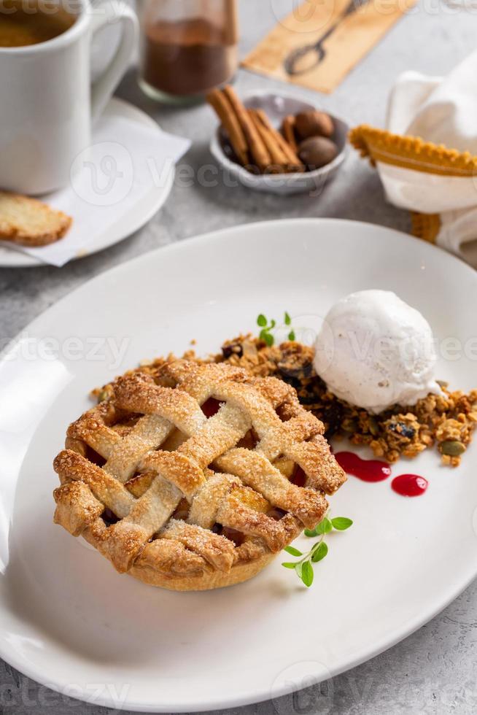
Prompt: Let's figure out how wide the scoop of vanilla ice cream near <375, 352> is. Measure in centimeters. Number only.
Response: 5.4

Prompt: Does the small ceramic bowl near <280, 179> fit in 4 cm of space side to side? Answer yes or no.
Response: No.

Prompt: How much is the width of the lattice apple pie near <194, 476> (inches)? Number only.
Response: 4.6

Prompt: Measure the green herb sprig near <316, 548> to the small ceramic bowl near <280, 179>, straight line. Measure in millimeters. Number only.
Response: 253

